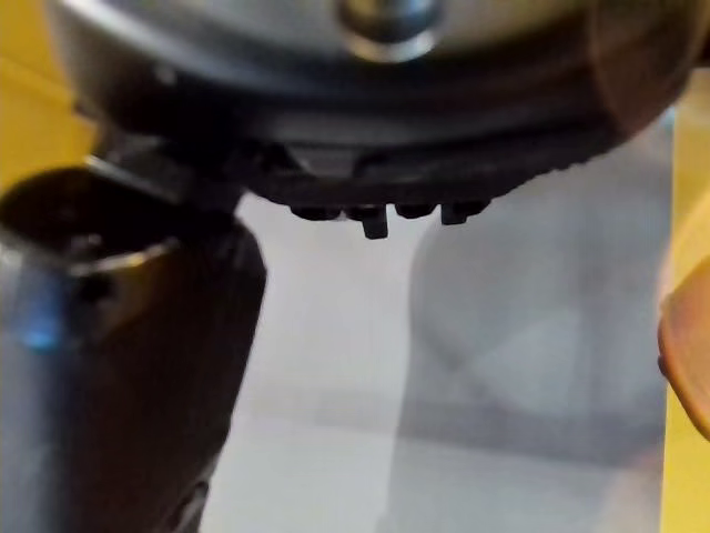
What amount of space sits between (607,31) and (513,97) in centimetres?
1.2

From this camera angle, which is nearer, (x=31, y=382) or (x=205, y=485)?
(x=31, y=382)

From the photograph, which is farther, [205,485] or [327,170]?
[205,485]

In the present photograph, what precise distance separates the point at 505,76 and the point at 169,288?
4.7cm

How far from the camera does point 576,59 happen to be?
0.129 ft

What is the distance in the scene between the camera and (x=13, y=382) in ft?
0.108

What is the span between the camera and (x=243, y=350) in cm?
5.7

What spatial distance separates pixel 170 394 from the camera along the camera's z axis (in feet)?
0.145

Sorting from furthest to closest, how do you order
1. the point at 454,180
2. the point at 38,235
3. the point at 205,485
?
the point at 205,485 → the point at 454,180 → the point at 38,235

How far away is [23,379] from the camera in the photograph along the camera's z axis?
3.3 centimetres

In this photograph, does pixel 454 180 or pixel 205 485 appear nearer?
pixel 454 180

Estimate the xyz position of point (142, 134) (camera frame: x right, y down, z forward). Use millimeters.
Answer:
(-30, -19, 46)

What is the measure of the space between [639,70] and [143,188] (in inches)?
2.66

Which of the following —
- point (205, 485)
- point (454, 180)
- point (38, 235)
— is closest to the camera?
point (38, 235)

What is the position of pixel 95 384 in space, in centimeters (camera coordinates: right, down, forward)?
(-2.9, 1.2, 3.6)

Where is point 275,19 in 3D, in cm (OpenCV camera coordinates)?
(-1.2, -3.4, 4.5)

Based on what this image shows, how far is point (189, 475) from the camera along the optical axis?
0.205 ft

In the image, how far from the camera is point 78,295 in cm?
3.3

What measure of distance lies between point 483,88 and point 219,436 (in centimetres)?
7.3

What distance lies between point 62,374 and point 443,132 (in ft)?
0.170

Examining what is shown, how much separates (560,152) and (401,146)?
0.024 meters

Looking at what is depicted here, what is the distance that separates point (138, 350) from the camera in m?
0.038

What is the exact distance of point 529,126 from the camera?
0.147 ft
